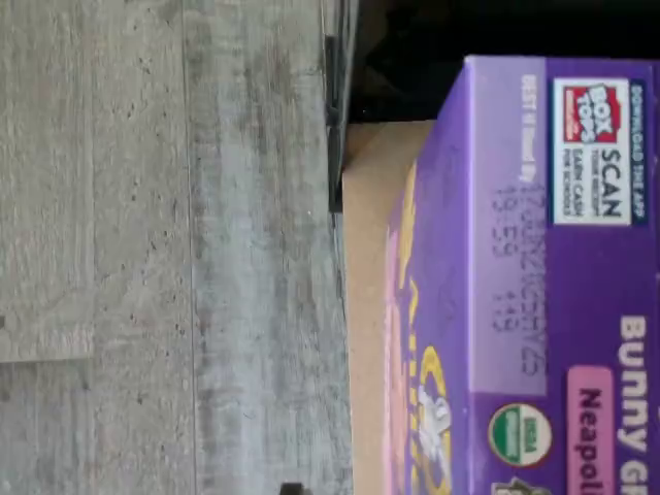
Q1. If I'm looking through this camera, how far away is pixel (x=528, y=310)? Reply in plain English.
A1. About 0.102 m from the camera.

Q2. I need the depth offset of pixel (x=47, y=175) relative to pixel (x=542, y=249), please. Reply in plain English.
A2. Roughly 0.273 m farther from the camera.

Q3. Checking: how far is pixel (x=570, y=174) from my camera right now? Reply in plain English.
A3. 0.104 m, roughly.

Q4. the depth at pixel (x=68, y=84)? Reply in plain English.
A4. Roughly 0.382 m from the viewpoint.

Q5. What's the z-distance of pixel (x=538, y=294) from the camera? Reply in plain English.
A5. 0.102 m, roughly.

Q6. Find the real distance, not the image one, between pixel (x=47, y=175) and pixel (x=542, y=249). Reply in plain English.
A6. Just about 0.347 m.

